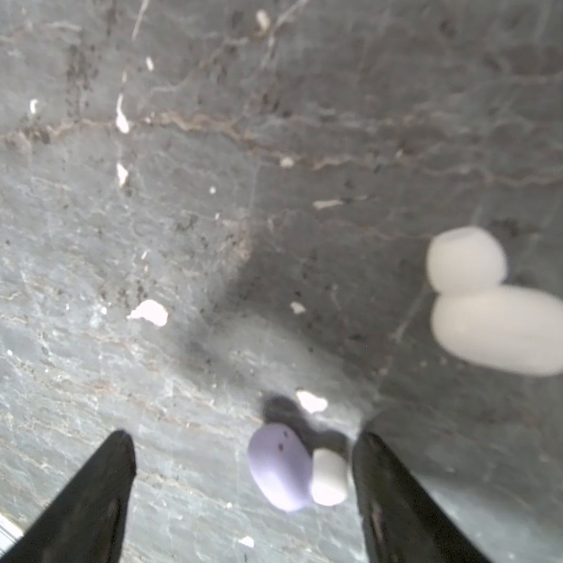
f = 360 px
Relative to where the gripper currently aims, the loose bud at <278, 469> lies 1.0 centimetres right and 0.2 centimetres down.
